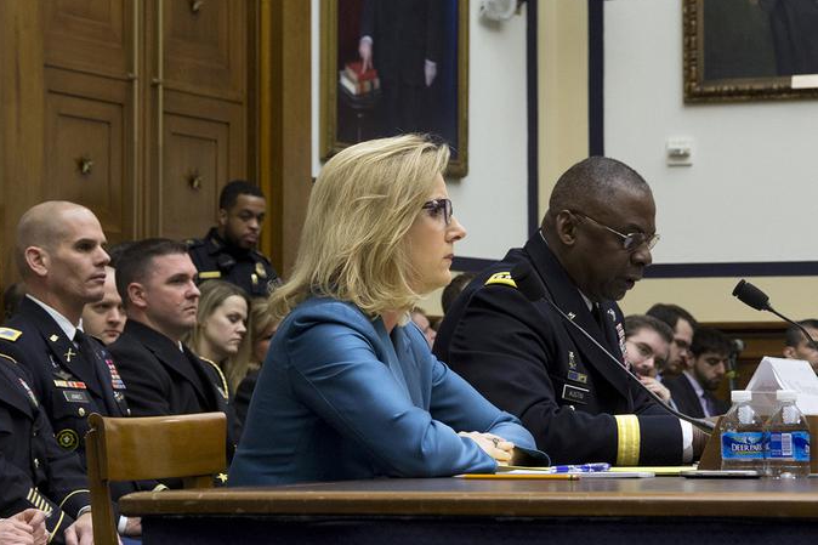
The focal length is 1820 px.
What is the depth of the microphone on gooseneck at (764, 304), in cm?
403.9
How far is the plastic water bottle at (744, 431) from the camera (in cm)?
309.2
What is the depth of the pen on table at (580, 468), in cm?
293.0
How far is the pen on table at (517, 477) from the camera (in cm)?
278.5
